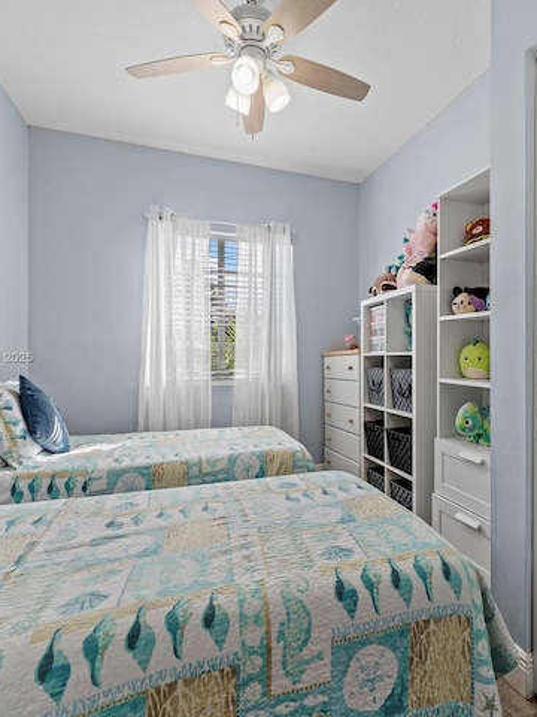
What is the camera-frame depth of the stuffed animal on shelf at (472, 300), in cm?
218.5
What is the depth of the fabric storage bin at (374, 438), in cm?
299.2
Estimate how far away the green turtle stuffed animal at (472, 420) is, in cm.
210.0
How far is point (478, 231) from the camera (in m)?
2.160
